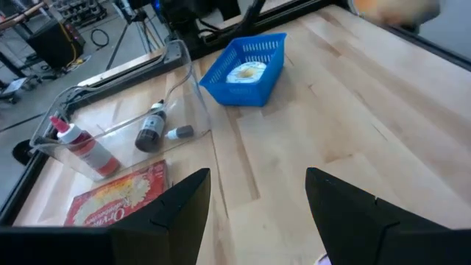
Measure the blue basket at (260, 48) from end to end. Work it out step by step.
Real size ≈ 12.4 cm
Edges: (210, 67), (280, 70)
Size in pixels = √((280 − 210)² + (70 − 67)²) = 70 px
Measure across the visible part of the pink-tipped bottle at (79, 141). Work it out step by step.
Real size ≈ 11.6 cm
Edges: (51, 117), (113, 171)
Size in pixels = √((113 − 51)² + (171 − 117)²) = 82 px
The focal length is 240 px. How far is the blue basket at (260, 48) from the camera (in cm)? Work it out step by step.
Distance = focal length × real size ÷ size in pixels = 240 × 12.4 ÷ 70 = 42.5 cm
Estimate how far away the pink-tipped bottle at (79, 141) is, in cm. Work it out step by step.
Distance = focal length × real size ÷ size in pixels = 240 × 11.6 ÷ 82 = 34.0 cm
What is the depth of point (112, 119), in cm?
52.3
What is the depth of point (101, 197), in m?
0.338
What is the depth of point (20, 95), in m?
3.590
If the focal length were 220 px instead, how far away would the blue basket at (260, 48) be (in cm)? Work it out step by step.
Distance = focal length × real size ÷ size in pixels = 220 × 12.4 ÷ 70 = 39.0 cm
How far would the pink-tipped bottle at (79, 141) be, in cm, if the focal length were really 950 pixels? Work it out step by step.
Distance = focal length × real size ÷ size in pixels = 950 × 11.6 ÷ 82 = 134.4 cm
